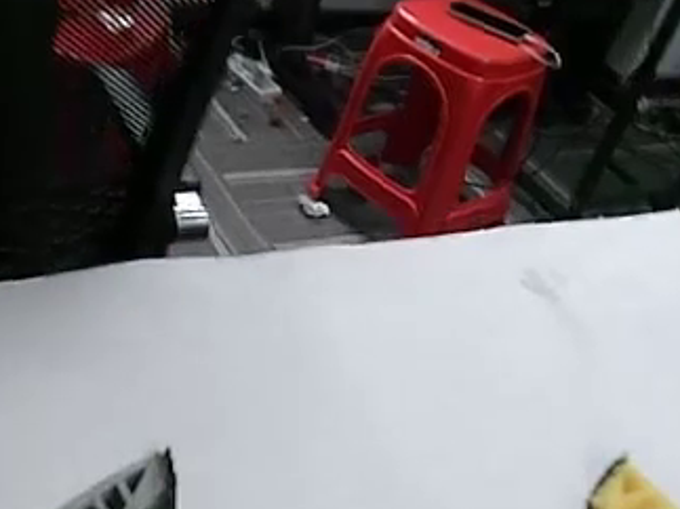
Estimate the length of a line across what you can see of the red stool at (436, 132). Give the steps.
True span ≈ 40.3 cm
Edge pixels: (398, 223), (488, 10)
Span in the image = √((488 - 398)² + (223 - 10)²) = 231 px
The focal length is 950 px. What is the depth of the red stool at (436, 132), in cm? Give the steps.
Depth = focal length × true span / span in the image = 950 × 40.3 / 231 = 165.7 cm
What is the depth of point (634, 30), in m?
2.228
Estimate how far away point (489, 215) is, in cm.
173.0
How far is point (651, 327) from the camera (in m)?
0.576
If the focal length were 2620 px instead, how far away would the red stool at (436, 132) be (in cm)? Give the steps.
Depth = focal length × true span / span in the image = 2620 × 40.3 / 231 = 457.1 cm
